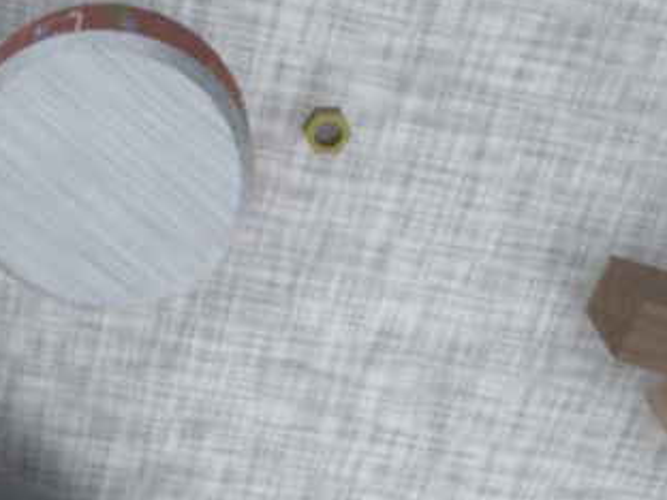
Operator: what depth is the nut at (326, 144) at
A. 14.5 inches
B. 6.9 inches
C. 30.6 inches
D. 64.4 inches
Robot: A
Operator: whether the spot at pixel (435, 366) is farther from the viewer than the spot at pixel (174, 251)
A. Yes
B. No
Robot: A
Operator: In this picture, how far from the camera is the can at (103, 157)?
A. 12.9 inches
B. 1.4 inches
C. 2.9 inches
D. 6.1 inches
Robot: A
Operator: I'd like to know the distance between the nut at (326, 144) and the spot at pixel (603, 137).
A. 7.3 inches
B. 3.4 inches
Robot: B
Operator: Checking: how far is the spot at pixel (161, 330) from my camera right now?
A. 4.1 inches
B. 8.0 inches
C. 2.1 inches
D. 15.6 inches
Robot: D
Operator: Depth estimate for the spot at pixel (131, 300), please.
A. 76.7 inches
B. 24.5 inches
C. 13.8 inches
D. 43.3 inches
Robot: C
